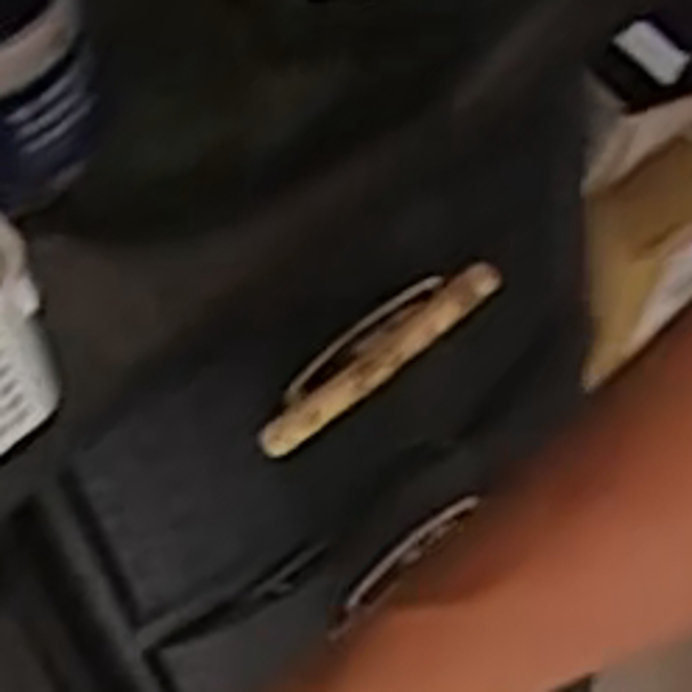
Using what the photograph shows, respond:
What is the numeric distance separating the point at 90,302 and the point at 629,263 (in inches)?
19.13

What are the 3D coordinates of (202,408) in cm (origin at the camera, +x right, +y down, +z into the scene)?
(-6.5, 2.8, 81.4)

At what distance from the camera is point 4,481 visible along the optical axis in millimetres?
702

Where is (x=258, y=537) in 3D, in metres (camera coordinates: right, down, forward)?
(-0.045, 0.098, 0.922)

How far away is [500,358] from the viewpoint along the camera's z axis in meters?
0.976

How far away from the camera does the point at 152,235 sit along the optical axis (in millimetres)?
766

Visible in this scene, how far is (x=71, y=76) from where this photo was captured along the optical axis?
28.74 inches

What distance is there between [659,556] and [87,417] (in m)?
0.304

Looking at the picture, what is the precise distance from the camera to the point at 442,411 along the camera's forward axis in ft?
3.169

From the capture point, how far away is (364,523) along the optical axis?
3.202 ft

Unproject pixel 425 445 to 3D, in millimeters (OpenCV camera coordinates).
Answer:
(43, 54, 971)

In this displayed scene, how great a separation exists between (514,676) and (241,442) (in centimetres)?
36.0

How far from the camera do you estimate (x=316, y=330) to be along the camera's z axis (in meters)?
0.836

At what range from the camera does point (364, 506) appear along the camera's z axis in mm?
967

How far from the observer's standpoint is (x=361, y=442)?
0.930 m
